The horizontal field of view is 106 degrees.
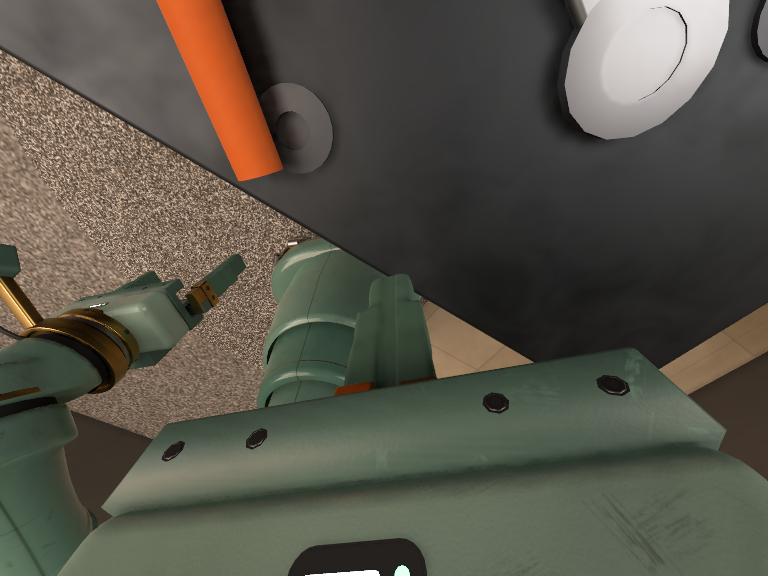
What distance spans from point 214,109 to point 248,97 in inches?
0.68

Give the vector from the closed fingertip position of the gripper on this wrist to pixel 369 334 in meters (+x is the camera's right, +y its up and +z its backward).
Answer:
(-0.011, -0.015, 0.046)

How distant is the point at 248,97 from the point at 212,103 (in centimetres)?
1.7

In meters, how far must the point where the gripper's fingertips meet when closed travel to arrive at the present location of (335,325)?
0.445

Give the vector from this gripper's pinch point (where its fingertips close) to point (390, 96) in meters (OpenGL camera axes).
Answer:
(-0.002, 0.107, -0.006)

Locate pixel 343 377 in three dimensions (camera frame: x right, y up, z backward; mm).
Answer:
(-70, -154, -500)

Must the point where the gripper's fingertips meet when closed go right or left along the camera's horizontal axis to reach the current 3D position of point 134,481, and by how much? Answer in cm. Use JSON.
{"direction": "left", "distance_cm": 5.8}

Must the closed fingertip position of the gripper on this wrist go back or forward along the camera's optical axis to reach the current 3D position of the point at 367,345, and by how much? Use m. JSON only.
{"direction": "back", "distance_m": 0.051}

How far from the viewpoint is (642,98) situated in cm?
14.6

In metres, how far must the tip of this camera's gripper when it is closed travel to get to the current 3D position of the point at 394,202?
0.067

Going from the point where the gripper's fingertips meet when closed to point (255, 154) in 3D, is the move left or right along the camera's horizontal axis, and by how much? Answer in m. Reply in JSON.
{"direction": "left", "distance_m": 0.072}

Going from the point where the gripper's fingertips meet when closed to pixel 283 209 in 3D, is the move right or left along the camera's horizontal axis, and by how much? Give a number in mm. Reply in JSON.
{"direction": "left", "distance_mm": 72}

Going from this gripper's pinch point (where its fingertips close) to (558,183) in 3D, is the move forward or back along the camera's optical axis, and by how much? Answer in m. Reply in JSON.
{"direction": "forward", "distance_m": 0.024}

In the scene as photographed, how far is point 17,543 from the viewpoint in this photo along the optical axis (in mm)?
207

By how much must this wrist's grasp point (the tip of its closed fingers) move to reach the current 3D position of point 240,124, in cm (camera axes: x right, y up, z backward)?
(-7.7, 8.4, 0.8)

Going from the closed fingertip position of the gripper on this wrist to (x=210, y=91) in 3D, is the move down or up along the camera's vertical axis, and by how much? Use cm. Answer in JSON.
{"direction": "up", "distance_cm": 9.5}

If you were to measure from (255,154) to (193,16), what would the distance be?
56 mm

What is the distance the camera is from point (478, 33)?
14.4 cm

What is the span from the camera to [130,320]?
238 millimetres

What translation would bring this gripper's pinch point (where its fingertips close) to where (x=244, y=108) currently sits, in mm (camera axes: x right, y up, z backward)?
(-74, 91, 10)
